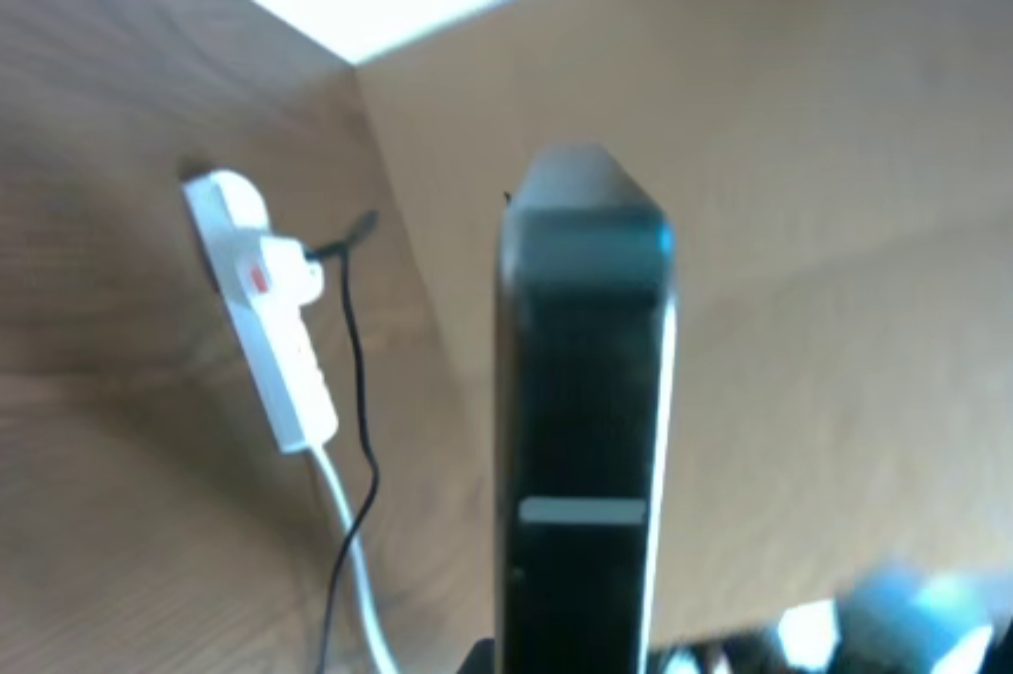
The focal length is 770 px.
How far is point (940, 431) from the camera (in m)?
0.90
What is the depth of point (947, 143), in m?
0.85
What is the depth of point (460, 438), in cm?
95.3
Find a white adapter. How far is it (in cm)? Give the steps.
Location: (271, 280)
Edges: (229, 171), (330, 439)
Size in pixels = sqrt((330 - 229)^2 + (439 - 171)^2) = 286 px
Real size ≈ 20.8 cm
Depth = focal length * real size / size in pixels = 770 * 20.8 / 286 = 56.0 cm
